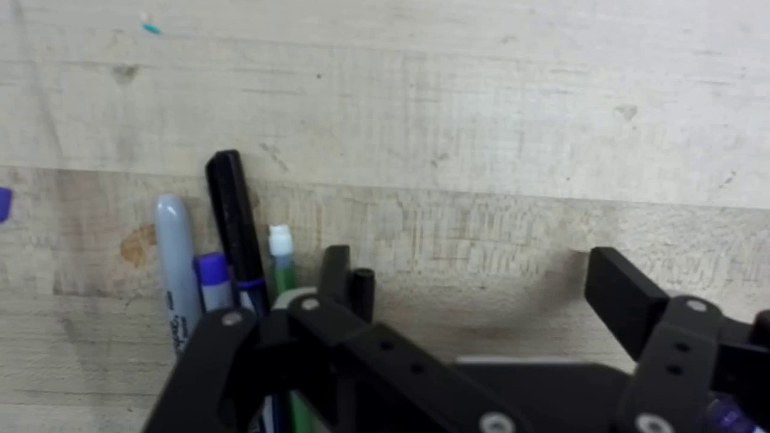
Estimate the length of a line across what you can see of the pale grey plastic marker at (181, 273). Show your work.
Real size: about 1.0 cm
Edges: (162, 276), (193, 272)
Size in pixels = sqrt((193 - 162)^2 + (276 - 272)^2) = 31 px
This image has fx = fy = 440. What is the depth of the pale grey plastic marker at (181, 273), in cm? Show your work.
Distance = focal length * real size / size in pixels = 440 * 1.0 / 31 = 14.2 cm
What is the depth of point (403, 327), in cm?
16.9
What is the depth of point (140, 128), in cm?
14.9
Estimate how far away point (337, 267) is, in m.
0.138
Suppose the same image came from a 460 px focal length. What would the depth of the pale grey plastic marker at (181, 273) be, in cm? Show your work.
Distance = focal length * real size / size in pixels = 460 * 1.0 / 31 = 14.8 cm
